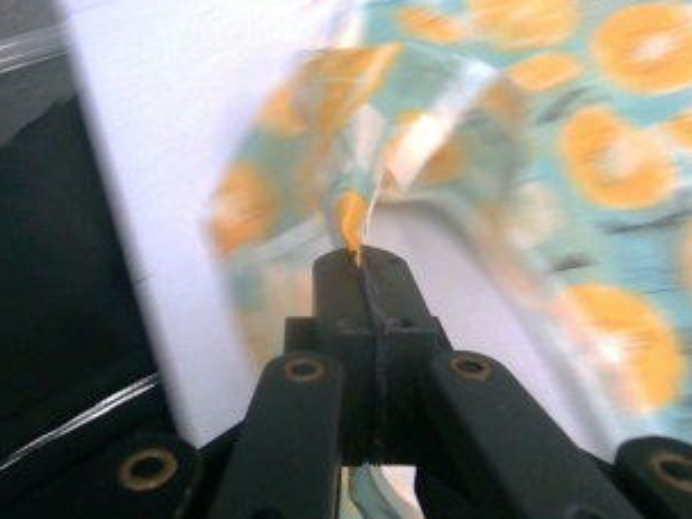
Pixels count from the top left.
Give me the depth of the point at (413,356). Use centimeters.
8.0 centimeters
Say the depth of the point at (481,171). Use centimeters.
19.7 centimeters
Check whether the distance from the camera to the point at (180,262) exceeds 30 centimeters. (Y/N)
N
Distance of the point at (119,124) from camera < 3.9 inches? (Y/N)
N
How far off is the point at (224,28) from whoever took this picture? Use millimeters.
223 millimeters
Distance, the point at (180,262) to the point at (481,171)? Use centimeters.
12.0 centimeters
